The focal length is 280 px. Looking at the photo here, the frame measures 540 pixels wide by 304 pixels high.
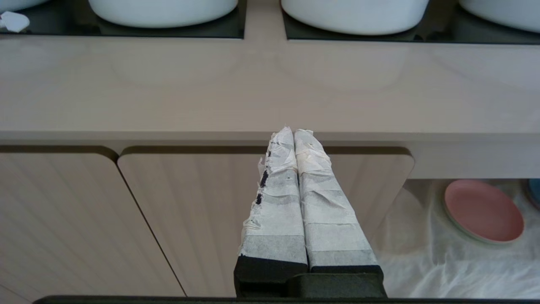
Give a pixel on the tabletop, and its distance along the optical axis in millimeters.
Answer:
(270,85), 425 millimeters

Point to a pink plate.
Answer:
(483,210)

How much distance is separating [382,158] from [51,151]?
440 millimetres

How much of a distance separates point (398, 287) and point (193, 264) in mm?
574

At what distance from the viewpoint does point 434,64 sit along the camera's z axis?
50.1cm

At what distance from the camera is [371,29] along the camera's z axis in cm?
54.0

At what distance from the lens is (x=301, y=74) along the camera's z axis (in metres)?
0.452

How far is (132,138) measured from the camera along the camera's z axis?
0.348 m

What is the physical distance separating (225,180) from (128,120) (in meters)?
0.150

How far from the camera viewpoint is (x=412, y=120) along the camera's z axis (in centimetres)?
37.5

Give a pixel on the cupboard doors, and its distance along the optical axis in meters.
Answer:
[219,211], 0.448 meters

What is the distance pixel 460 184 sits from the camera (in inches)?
32.55

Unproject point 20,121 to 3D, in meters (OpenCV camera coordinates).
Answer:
(-0.321, -0.043, 0.351)

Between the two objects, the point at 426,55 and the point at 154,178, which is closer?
the point at 154,178

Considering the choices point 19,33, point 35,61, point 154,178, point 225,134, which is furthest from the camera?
point 19,33

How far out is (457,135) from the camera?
363 millimetres

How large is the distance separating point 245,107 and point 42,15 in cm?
53.5

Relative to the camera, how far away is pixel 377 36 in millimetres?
567

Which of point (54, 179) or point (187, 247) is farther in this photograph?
point (187, 247)

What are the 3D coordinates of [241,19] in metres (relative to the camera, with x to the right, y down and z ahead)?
(-0.064, -0.291, 0.591)
